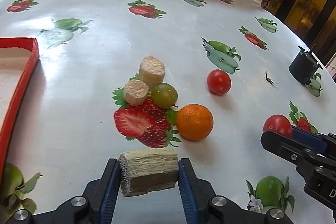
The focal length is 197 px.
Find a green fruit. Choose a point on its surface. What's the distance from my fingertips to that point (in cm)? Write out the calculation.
Where the fingertips would meet: pixel (147, 164), depth ~ 13.1 cm
Green fruit: pixel (164, 95), depth ~ 19.4 cm
Ahead = object depth - fingertip depth = 19.4 - 13.1 = 6.3 cm
Right of the fingertips ~ 1.7 cm
Down from the fingertips ~ -5.3 cm
Distance = sqrt(ahead**2 + right**2 + down**2) = sqrt(6.3**2 + 1.7**2 + (-5.3)**2) = 8.4 cm
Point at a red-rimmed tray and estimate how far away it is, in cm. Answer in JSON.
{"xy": [26, 82], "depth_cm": 17.6}
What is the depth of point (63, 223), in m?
0.06
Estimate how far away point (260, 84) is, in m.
0.28
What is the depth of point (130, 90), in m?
0.19
